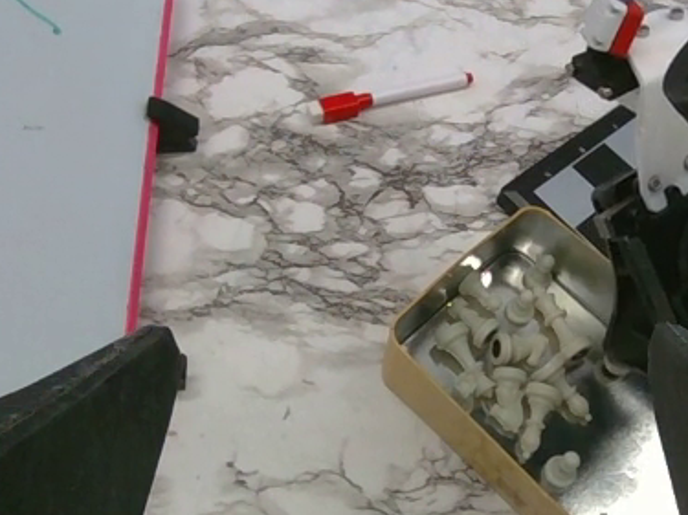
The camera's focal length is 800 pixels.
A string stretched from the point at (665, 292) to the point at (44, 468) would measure 24.8 cm.
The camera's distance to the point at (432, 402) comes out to 38.4 cm.
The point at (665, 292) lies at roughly 29.3 cm from the camera.
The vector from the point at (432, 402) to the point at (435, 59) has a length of 25.1 cm.
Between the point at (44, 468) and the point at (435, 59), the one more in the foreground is the point at (44, 468).
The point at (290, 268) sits 44.5 cm from the camera.
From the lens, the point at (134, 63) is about 46.0 cm away.
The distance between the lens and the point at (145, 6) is 48.4 cm.
